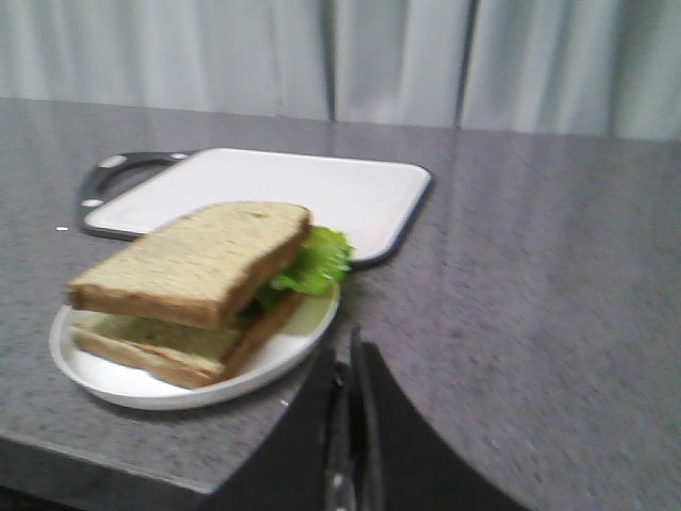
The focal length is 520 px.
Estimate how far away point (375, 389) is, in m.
0.092
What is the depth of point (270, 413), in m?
0.292
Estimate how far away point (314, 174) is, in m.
0.598
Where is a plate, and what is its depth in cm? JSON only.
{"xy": [131, 388], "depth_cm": 30.8}
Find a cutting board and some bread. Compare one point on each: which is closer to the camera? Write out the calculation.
Cutting board: at (367, 199), depth: about 53.0 cm
Bread: at (189, 274), depth: about 30.5 cm
Comparison: 30.5 < 53.0
Answer: bread
